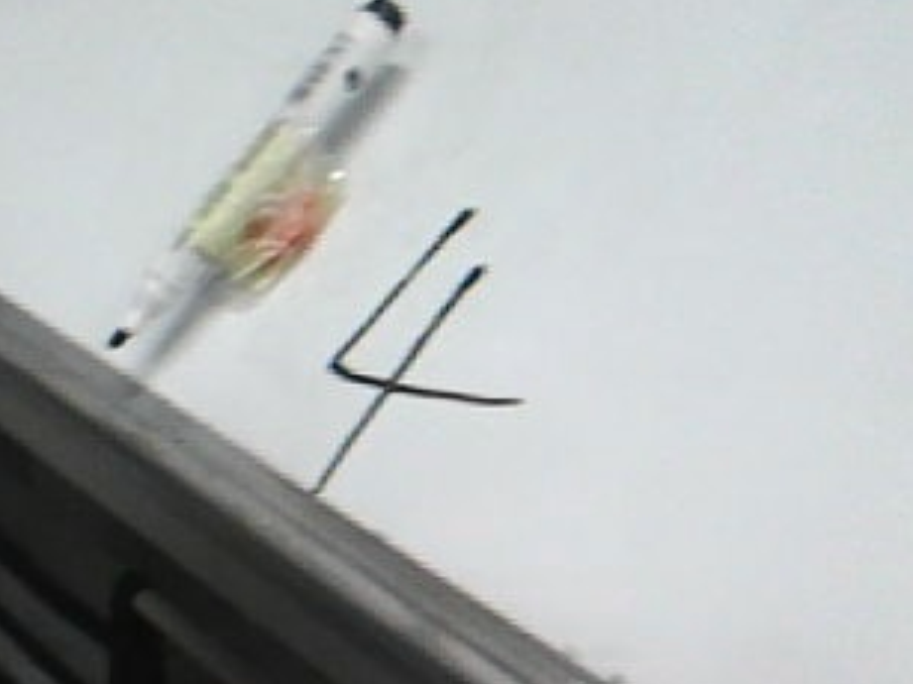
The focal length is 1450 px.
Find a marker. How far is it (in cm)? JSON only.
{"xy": [352, 57], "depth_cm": 43.1}
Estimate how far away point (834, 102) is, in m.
0.359
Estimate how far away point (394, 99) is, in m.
0.449
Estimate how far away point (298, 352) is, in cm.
42.8
